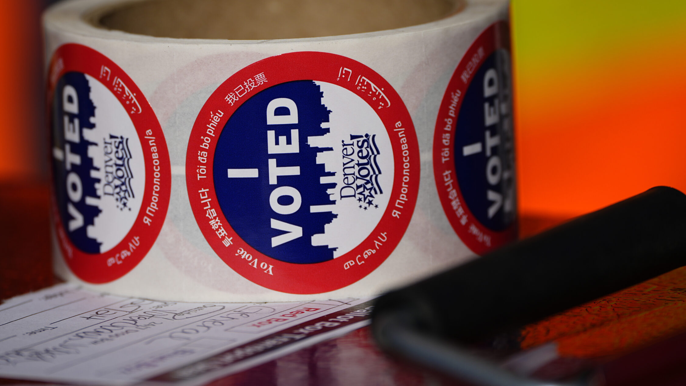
further back: the cardboard roll core at [280, 13] or point [415, 187]: The cardboard roll core at [280, 13]
camera-to-point [233, 271] distance: 29.0 cm
depth at the circular sticker at [304, 171]: 28.3 cm
the roll of stickers at [278, 132] camera distance: 28.3 cm
spatial distance the cardboard roll core at [280, 13] to point [172, 167]: 8.7 cm
the circular sticker at [304, 171] to the roll of stickers at [278, 132] dist: 0.9 cm
